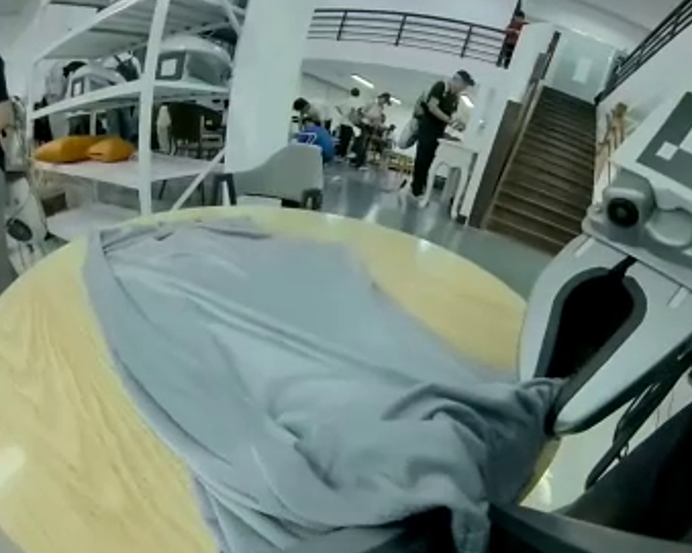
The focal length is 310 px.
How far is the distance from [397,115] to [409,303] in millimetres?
6885

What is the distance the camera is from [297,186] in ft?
5.167

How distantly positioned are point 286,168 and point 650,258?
164.5 centimetres

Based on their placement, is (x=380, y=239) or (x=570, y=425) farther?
(x=380, y=239)

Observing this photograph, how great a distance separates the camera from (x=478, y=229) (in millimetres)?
3128

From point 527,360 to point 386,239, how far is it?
0.391m

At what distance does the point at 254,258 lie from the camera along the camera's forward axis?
30.5 centimetres

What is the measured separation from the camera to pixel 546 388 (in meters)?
0.127

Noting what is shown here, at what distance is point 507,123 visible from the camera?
2.698 meters

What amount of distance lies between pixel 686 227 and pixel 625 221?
0.032 m

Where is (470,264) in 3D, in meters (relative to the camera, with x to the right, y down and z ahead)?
(0.192, -0.025, 0.468)

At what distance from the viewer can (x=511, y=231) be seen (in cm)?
299.6

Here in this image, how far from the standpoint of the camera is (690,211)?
0.288 feet

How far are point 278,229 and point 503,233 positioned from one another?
3.049 metres

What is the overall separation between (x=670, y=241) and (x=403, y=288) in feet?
0.903

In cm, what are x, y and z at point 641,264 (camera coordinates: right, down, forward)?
(14.8, -1.6, 11.4)

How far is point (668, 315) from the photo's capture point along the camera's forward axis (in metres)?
0.091

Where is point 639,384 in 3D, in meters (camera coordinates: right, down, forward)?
(0.133, 0.044, 0.093)

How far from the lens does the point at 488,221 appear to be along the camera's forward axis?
10.196 feet
